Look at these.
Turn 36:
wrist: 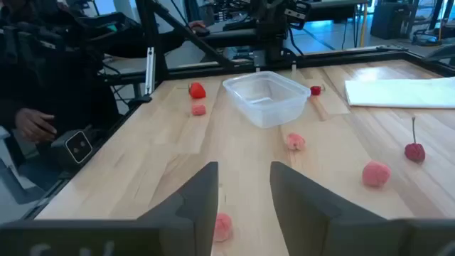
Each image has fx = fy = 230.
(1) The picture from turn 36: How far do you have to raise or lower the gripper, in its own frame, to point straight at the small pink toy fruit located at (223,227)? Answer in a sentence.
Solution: Seen from the wrist camera, the small pink toy fruit located at (223,227) sits off the gripper axis vertically, at 13 cm down.
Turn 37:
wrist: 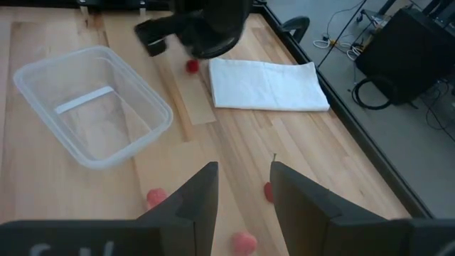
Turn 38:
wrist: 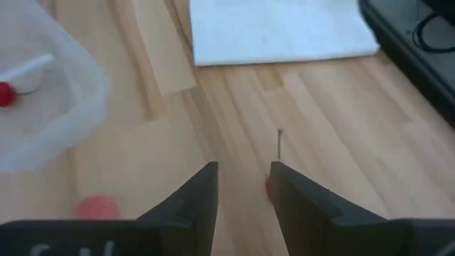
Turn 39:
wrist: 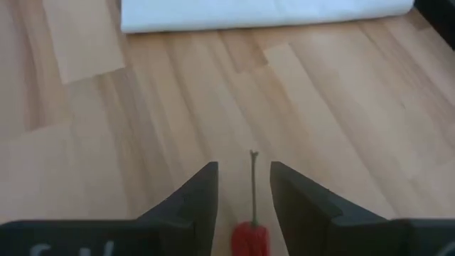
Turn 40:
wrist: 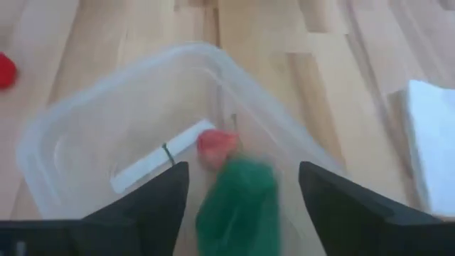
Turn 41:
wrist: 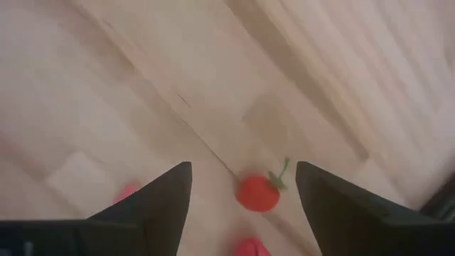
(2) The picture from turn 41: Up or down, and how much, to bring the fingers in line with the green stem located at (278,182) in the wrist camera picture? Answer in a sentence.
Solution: In the tool frame, the green stem located at (278,182)'s up/down displacement from the approach line is 9 cm down.
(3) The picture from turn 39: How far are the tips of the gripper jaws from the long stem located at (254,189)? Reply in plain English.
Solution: Straight-line range from the fingertips to the long stem located at (254,189): 3 cm.
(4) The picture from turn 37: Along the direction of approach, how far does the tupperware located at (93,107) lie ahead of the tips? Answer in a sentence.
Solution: Moving straight along its axis, the tool tip reaches the level of the tupperware located at (93,107) after 22 cm.
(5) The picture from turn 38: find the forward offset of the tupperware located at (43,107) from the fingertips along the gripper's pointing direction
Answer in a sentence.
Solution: Looking down the gripper's axis, the fingertips are behind the tupperware located at (43,107) by 13 cm.
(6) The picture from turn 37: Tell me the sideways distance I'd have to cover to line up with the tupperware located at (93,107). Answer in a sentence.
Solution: The side-to-side move that centers the gripper on the tupperware located at (93,107) is 20 cm to the left.
